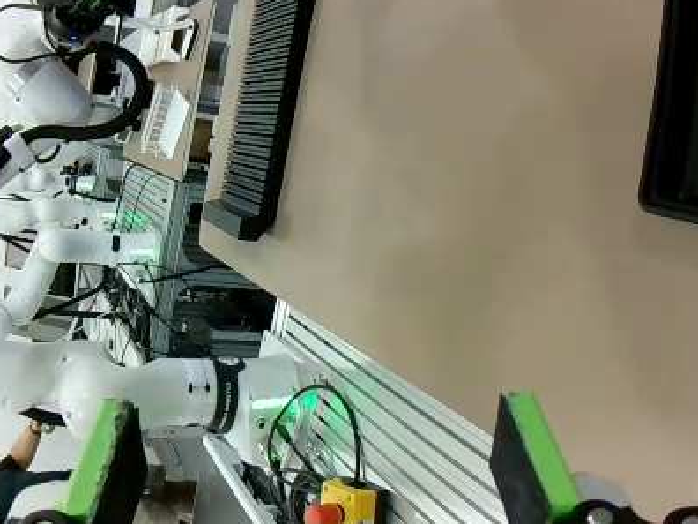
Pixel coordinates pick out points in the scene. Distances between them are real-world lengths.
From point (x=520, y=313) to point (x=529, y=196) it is 8.7 centimeters.
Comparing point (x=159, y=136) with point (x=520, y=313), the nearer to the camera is point (x=520, y=313).
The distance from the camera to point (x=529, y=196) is 46.3 centimeters.
